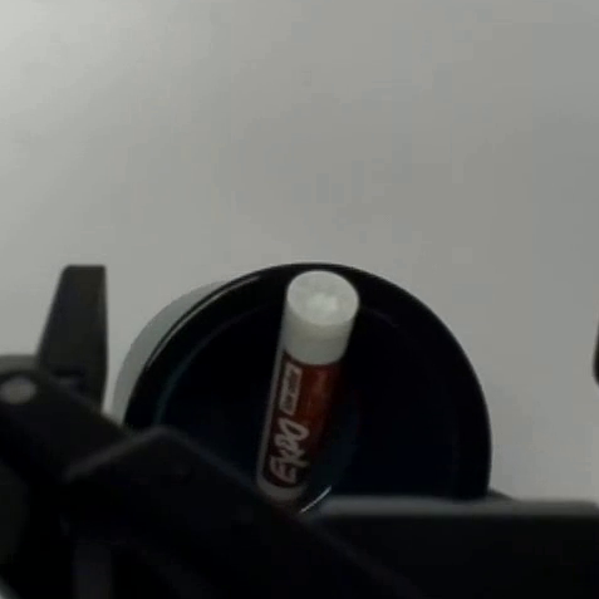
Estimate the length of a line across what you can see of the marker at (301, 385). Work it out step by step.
Physical size ≈ 1.7 cm
Edges: (273, 378), (332, 394)
Apparent size = sqrt((332 - 273)^2 + (394 - 378)^2) = 61 px
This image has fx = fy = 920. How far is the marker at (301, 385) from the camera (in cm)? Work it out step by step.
Distance = focal length * physical size / apparent size = 920 * 1.7 / 61 = 25.6 cm
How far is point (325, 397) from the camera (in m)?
0.256
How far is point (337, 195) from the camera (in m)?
0.349
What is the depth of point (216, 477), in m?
0.092
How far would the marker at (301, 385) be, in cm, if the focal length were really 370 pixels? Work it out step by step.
Distance = focal length * physical size / apparent size = 370 * 1.7 / 61 = 10.3 cm
